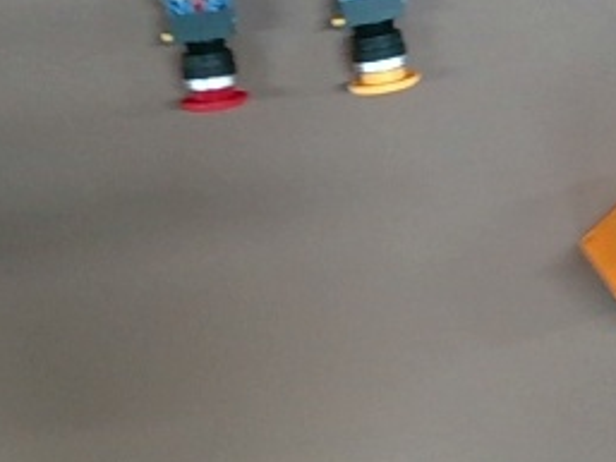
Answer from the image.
1. Check: the spot at pixel (44, 312) nearer than 890 mm to camera?
yep
2. Report the depth value at the spot at pixel (140, 269). I need it in mm. A rough figure will do.
561
3. How long would a straight line from the spot at pixel (44, 312) to the spot at pixel (370, 111) be in mm? A rough figure will do.
232
4. i need the depth for the spot at pixel (70, 365)
I need it in mm. A rough figure will do.
584
5. How far is it from the spot at pixel (140, 269) over to the spot at pixel (70, 365) in mm? A rough figure will do.
80
6. whats closer to the camera the spot at pixel (370, 111) or the spot at pixel (413, 436)
spot at pixel (370, 111)
7. Depth of the spot at pixel (542, 221) from the viewer in mm? A rough figure will do.
553
8. Distance of the spot at pixel (454, 381) from the lens in mm? A rough figure will do.
594
